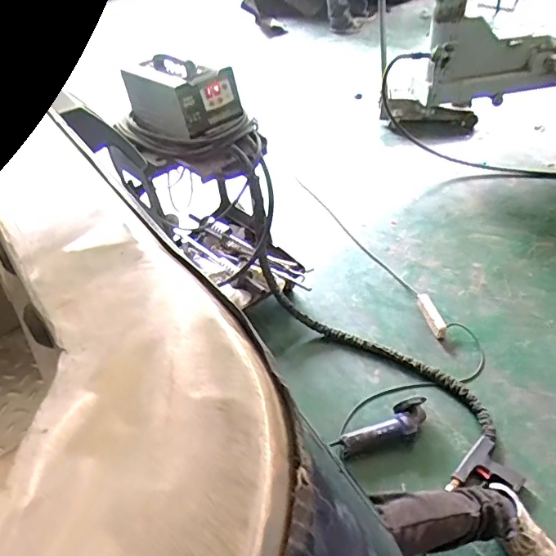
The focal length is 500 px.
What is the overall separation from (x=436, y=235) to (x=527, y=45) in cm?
95.3

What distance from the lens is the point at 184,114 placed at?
1.37 metres

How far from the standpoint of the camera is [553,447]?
1.45 metres

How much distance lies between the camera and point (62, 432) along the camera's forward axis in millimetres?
125

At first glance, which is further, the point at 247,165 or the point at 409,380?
the point at 409,380

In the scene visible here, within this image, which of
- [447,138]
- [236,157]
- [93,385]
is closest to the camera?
[93,385]

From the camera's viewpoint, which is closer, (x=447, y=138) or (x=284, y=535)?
(x=284, y=535)

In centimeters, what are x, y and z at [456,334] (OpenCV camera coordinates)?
(63.3, 19.8, 176.6)

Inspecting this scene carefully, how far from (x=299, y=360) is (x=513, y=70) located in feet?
5.14

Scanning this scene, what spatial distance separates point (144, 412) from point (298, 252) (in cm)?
185.7

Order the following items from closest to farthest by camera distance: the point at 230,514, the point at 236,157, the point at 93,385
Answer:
the point at 230,514
the point at 93,385
the point at 236,157

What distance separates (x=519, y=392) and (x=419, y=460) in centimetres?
41.7

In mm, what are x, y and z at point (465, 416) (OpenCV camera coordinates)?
(573, 423, 1523)

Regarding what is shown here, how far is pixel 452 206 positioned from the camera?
90.89 inches

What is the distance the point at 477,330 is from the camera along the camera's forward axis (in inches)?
69.86

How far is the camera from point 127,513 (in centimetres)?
10.9

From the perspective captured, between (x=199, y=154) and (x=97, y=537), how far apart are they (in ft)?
4.44

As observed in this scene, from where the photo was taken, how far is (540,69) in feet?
7.19

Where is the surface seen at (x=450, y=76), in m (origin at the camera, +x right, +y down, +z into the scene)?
(0.736, -0.861, 2.131)

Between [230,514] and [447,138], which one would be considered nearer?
[230,514]

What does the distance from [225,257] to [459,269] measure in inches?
37.50

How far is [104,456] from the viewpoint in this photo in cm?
12.0

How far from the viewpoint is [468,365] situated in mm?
1682
